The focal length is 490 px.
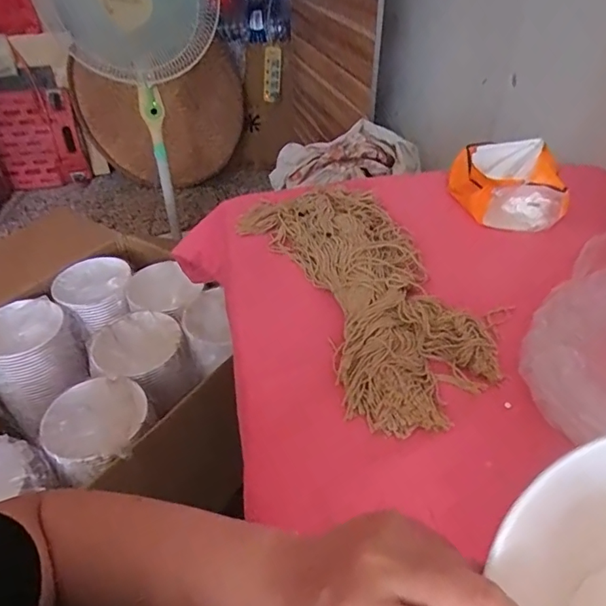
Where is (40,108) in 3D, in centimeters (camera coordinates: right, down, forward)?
(-111.9, -82.8, 207.0)

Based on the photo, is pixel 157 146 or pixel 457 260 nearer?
pixel 457 260

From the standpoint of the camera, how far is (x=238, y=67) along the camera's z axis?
2178mm

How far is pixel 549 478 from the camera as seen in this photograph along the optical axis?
0.204 m

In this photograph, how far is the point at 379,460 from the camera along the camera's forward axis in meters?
0.391

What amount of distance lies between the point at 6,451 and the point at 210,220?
0.441 m

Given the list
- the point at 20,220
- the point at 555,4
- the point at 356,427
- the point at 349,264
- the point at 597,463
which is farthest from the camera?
the point at 20,220

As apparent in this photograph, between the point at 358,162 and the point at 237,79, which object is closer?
the point at 358,162

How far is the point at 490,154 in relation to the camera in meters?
0.666

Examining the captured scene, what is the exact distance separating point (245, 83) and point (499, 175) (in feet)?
6.090

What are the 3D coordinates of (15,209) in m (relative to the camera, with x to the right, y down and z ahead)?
(-1.244, -0.406, 2.098)

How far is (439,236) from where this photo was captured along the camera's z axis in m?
0.767

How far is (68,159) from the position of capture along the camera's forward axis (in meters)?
2.279

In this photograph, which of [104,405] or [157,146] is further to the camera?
[157,146]

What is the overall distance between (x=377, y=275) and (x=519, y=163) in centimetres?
29.2

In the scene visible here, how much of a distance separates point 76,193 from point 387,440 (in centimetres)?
217.4

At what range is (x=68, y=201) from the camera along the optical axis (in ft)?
7.144

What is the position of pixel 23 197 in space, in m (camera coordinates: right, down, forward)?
(-1.222, -0.463, 2.123)

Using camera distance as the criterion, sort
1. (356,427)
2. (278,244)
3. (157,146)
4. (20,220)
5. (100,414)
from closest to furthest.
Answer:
(356,427), (278,244), (100,414), (157,146), (20,220)

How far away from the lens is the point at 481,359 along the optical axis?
44.1cm

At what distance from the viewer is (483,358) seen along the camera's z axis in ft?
1.446

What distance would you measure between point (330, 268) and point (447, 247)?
0.318m

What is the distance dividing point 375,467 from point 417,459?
0.034 meters
